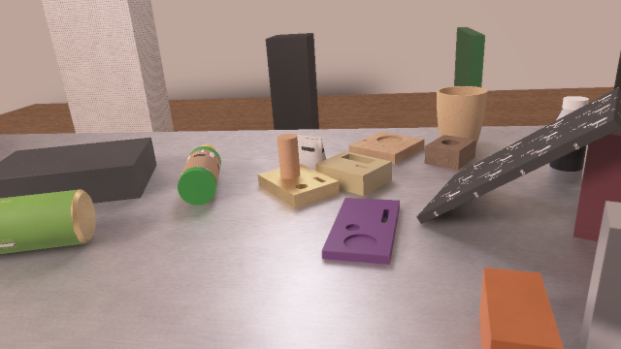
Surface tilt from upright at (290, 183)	89 deg
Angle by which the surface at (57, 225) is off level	79 deg
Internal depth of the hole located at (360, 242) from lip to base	0.003 m
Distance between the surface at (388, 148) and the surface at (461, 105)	0.139 m
